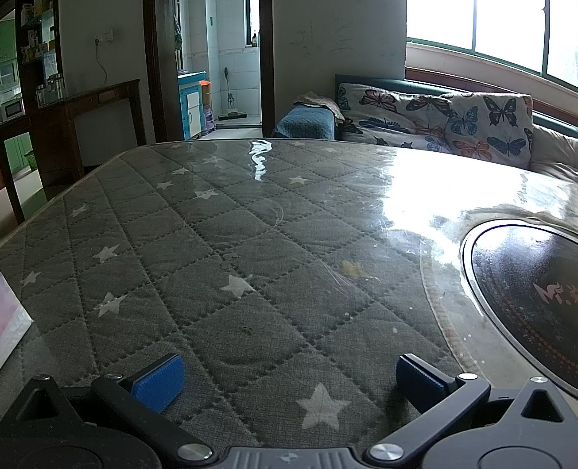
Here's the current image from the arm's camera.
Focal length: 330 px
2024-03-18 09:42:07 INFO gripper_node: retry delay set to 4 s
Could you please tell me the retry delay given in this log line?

4 s

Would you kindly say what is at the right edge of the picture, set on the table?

It is a dark, round, glossy panel with a pale rim.

Point (354,201): how much farther than the spot at (554,307)? Use metres.

Roughly 0.134m.

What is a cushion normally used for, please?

A cushion is normally used to make sitting or leaning more comfortable.

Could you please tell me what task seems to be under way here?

No clear task can be made out, as the open gripper is simply held over a mostly empty table.

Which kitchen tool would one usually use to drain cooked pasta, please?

A colander

